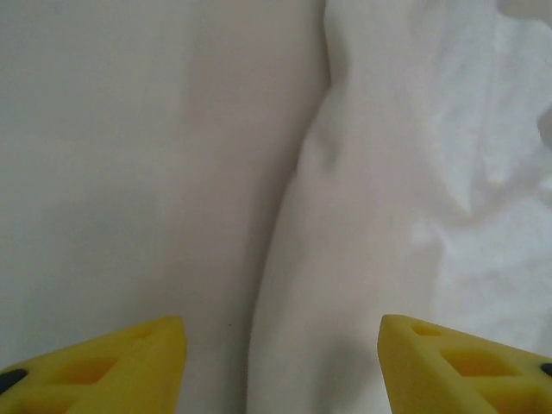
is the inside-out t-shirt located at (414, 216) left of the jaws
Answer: No.
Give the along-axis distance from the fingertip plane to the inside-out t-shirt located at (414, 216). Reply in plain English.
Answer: Counting only the direction the gripper points, the inside-out t-shirt located at (414, 216) is ahead of the jaw tips by 8.0 cm.
